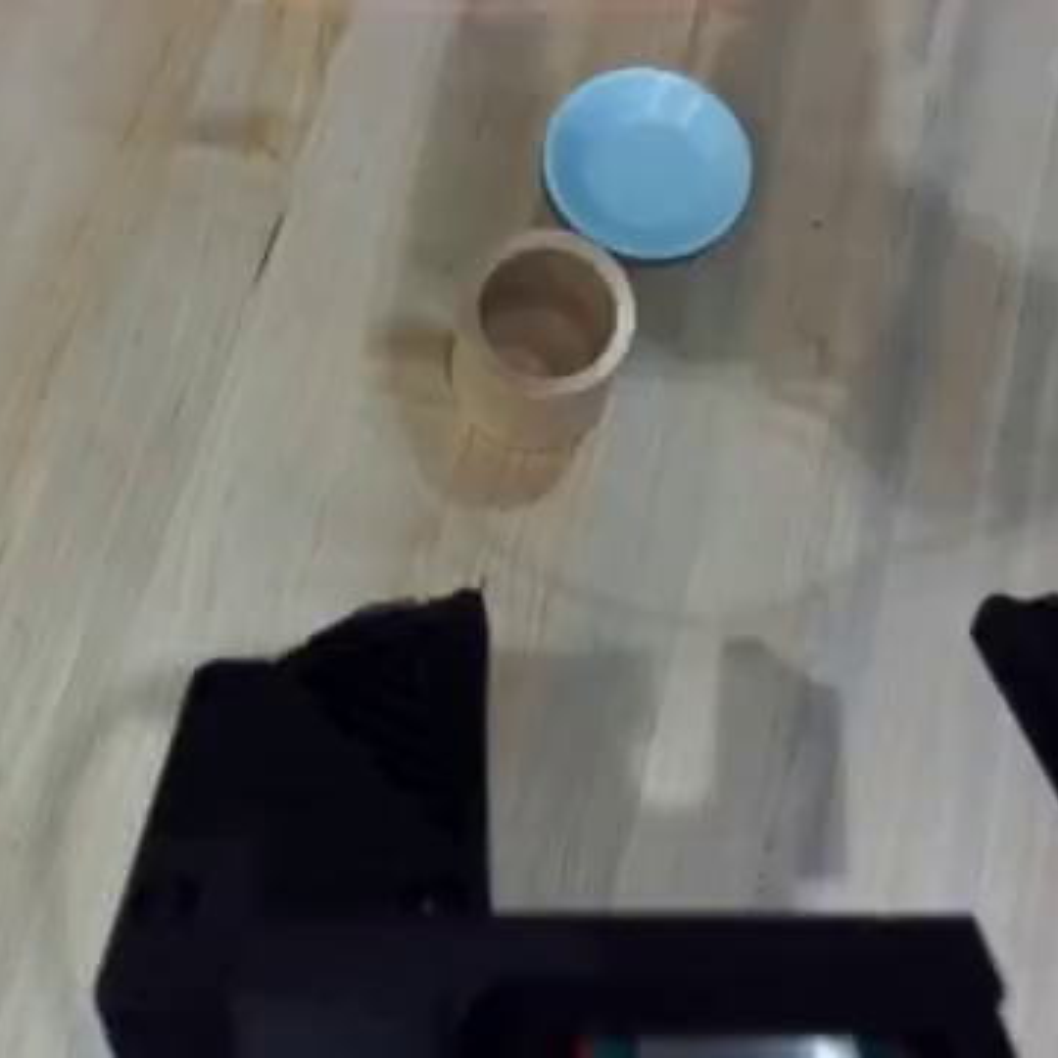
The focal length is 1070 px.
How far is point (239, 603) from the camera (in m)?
0.370
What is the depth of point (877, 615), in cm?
38.4
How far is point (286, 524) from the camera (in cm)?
37.6
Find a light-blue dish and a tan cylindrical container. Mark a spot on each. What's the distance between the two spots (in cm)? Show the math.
Light-blue dish: pixel (648, 142), depth: about 41.1 cm
Tan cylindrical container: pixel (548, 318), depth: about 38.0 cm
Offset across the image: about 8.4 cm
Depth offset = 41.1 - 38.0 = 3.1 cm
Total distance = sqrt(offset across the image^2 + depth offset^2) = sqrt(8.4^2 + 3.1^2) = 9.0 cm
